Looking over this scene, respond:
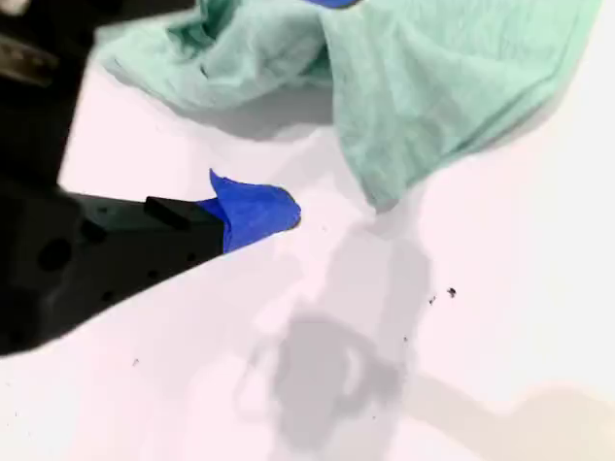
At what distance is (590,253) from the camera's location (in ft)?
0.36

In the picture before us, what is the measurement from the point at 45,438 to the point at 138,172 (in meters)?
0.18

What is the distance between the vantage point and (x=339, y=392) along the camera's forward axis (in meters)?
0.14

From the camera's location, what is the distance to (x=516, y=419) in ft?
0.37

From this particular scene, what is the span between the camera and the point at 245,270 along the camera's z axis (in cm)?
18.0

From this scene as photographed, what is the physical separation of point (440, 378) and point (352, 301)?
41 mm

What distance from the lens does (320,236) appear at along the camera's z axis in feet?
0.53

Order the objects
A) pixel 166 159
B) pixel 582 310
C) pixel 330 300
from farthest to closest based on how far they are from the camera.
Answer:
pixel 166 159, pixel 330 300, pixel 582 310

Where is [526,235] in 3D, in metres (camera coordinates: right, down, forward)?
(0.069, 0.002, 0.120)

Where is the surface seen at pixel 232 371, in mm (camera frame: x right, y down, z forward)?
(-34, 64, 174)

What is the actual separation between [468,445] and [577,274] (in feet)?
0.20

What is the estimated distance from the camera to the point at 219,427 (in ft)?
0.56

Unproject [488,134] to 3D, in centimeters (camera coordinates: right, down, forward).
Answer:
(6.1, -3.3, 12.8)

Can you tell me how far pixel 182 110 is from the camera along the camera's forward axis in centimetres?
23.0

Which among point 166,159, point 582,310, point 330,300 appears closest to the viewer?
point 582,310

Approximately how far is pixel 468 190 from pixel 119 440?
21.8cm

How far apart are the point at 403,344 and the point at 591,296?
58 mm

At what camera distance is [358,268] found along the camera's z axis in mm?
149

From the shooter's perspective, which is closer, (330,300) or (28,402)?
(330,300)

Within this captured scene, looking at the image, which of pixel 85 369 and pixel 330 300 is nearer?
pixel 330 300

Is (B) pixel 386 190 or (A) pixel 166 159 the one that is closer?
(B) pixel 386 190

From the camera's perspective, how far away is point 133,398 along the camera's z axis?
8.18 inches
